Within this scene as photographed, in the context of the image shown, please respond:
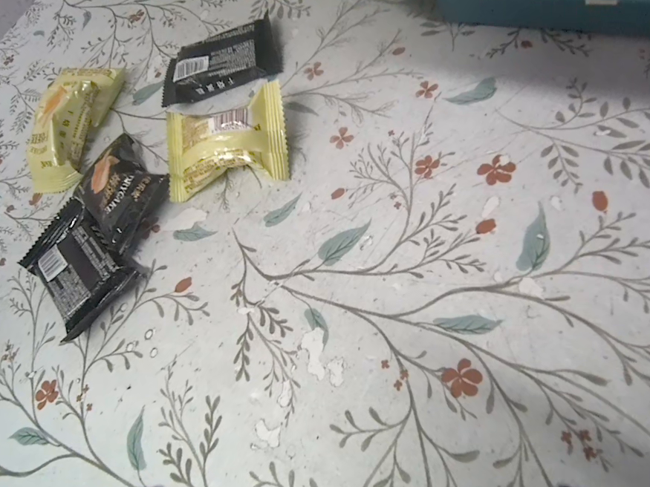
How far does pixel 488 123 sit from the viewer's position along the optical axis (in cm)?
25.3

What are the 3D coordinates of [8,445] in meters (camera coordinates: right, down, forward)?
(-0.175, 0.105, 0.291)

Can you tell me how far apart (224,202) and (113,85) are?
16.9 cm

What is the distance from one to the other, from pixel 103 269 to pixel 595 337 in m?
0.262

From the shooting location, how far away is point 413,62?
0.295m

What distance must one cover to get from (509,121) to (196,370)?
0.199 meters

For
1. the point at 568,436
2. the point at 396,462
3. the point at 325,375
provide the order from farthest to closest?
the point at 325,375
the point at 396,462
the point at 568,436

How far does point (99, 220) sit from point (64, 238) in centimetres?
2.6

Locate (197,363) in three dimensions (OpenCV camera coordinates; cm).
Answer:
(-6.4, 5.7, 26.3)

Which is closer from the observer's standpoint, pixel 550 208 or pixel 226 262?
pixel 550 208

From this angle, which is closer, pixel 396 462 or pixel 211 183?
pixel 396 462

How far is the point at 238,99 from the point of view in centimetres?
35.1

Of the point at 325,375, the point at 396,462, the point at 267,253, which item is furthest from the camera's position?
the point at 267,253

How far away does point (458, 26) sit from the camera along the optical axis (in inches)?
11.51

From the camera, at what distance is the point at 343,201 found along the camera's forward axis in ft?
0.887

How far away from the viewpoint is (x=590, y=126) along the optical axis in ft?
0.747

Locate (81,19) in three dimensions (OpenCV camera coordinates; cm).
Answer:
(-23.7, -20.6, 50.6)

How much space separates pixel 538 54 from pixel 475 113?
1.78 inches

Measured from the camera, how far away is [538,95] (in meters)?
0.247

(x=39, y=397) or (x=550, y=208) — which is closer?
(x=550, y=208)

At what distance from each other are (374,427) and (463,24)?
219 millimetres

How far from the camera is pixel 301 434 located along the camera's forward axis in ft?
0.727

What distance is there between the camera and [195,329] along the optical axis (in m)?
0.273
